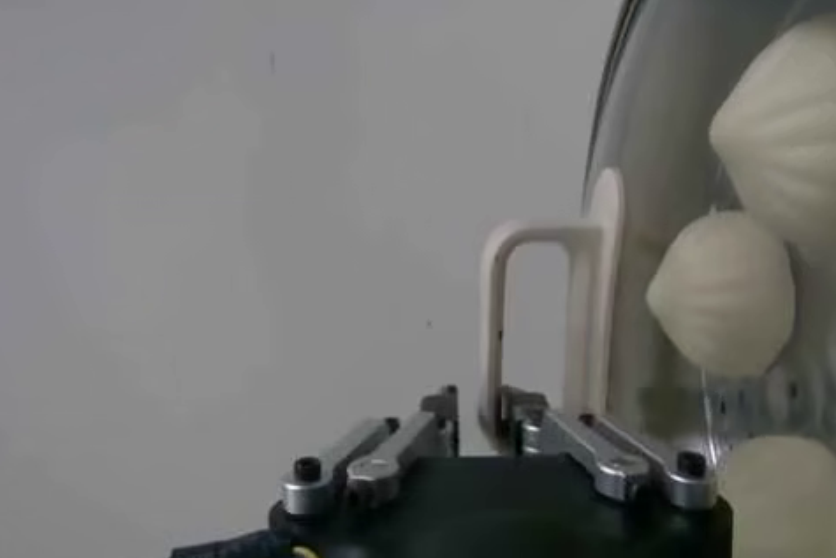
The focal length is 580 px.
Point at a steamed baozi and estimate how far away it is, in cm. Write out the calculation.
Location: (720, 286)
Endpoints: (665, 253), (788, 335)
Span in pixels = √((788 − 665)² + (335 − 253)²) = 148 px
Actual span ≈ 6.1 cm
Depth = focal length × actual span / span in pixels = 580 × 6.1 / 148 = 23.9 cm
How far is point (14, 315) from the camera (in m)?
0.539
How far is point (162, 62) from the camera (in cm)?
49.0
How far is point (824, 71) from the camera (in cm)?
16.5
